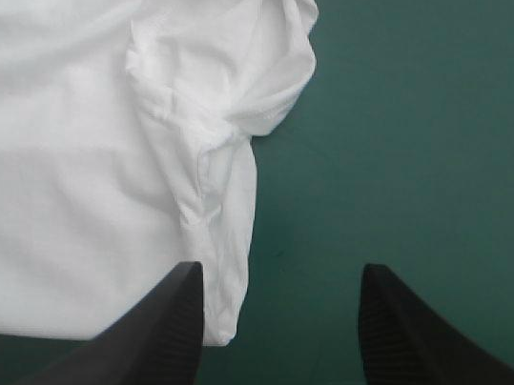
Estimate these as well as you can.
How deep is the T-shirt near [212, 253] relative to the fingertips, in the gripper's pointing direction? About 0.153 m.
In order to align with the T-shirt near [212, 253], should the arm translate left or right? Left.
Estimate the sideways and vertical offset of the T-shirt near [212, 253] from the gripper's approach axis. 0.042 m left, 0.077 m down.
